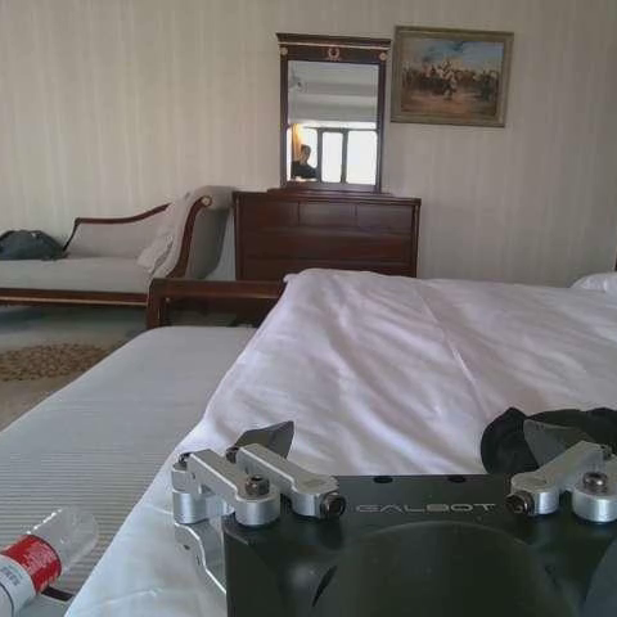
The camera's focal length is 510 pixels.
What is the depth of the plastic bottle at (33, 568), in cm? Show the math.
Real span ≈ 6.1 cm
Opposite edges: (14, 542), (46, 587)
Span in pixels = √((46 − 14)² + (587 − 542)²) = 55 px
Depth = focal length × real span / span in pixels = 510 × 6.1 / 55 = 56.6 cm
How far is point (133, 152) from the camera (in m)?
3.469
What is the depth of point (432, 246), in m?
3.746
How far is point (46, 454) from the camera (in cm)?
86.6
